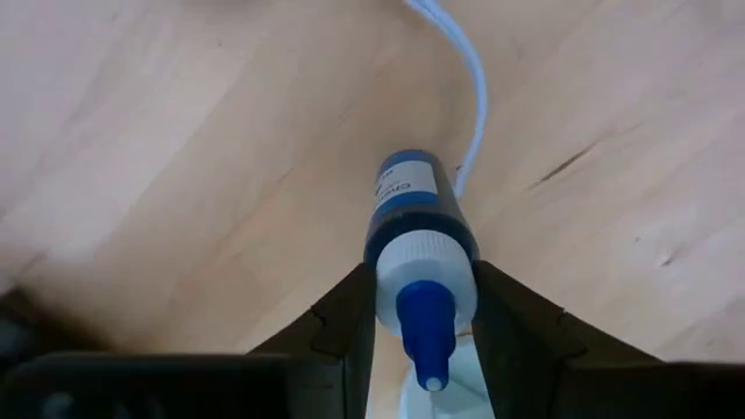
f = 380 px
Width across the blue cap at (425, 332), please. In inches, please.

About 0.5 inches across.

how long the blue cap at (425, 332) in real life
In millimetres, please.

Roughly 24 millimetres at its longest.

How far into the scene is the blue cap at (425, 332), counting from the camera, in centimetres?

8.1 centimetres, roughly.

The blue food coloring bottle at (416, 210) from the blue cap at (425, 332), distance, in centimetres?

Close to 3.8 centimetres.

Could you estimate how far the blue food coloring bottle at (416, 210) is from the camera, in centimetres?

Roughly 10.8 centimetres from the viewpoint.

